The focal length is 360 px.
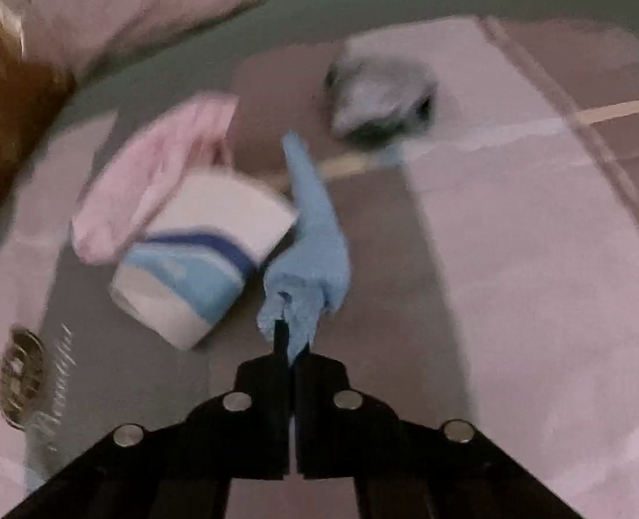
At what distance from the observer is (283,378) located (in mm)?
92

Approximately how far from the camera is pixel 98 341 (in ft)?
0.616

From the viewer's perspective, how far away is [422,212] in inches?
7.50

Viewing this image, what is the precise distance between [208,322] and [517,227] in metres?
0.165

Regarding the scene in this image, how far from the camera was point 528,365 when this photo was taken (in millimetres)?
137

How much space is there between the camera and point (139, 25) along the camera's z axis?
43.3 centimetres

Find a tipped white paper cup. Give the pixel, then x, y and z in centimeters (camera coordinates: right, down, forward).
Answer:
(205, 254), at (-5.1, -0.2, 15.3)

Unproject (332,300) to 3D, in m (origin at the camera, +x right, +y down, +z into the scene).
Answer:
(0.006, 0.018, 0.159)

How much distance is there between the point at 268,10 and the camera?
0.431 meters

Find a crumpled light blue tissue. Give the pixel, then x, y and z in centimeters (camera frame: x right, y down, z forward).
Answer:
[314,259], at (-0.2, 0.0, 16.0)

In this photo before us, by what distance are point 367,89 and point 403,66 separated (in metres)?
0.030

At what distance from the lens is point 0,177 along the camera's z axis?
1.026ft

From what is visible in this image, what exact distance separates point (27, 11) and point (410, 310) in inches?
32.91

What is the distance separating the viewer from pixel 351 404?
0.267 feet

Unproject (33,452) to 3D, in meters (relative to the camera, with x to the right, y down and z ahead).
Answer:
(-0.183, 0.131, 0.150)

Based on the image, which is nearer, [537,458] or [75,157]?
[537,458]

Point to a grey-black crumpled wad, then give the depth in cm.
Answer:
(379, 95), 19.4 cm

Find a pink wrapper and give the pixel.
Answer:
(159, 165)

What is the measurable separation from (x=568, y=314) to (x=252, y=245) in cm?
15.7

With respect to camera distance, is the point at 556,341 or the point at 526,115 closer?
the point at 556,341

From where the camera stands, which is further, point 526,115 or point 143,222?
point 526,115
